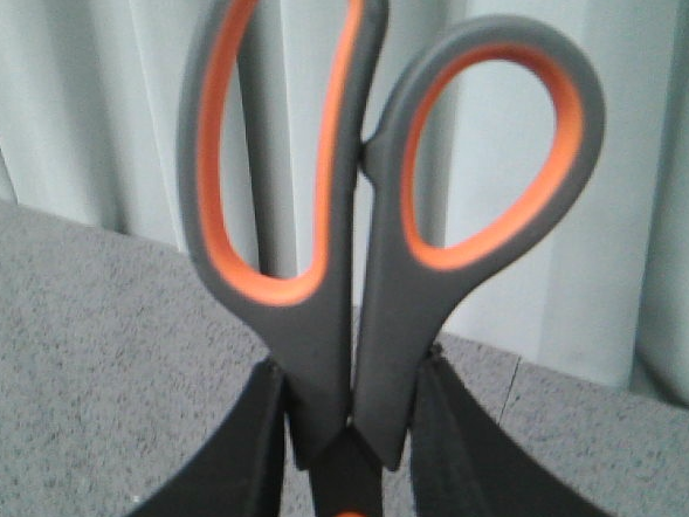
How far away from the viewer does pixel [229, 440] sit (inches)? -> Close to 3in.
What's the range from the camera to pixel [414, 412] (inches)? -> Somewhere near 4in.
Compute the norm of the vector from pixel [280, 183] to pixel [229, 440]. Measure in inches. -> It comes to 15in.
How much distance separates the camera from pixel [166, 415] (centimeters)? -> That's 34cm.
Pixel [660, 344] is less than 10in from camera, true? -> No.
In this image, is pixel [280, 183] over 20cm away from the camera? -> Yes.
